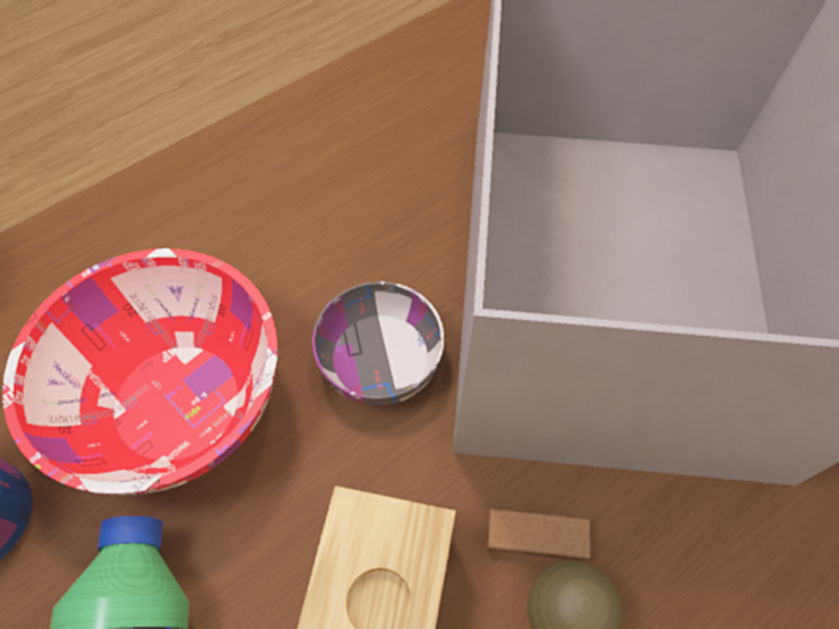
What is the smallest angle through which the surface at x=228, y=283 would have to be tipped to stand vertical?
13°
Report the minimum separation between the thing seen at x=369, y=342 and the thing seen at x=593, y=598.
119 mm
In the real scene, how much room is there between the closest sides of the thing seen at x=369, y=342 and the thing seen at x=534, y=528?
78 mm
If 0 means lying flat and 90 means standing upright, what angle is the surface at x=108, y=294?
70°
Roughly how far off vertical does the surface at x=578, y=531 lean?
90°
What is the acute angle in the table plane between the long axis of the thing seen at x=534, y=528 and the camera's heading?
85°
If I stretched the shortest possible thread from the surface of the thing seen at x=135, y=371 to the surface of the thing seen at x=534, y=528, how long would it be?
137 mm
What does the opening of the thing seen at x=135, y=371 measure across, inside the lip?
132 mm
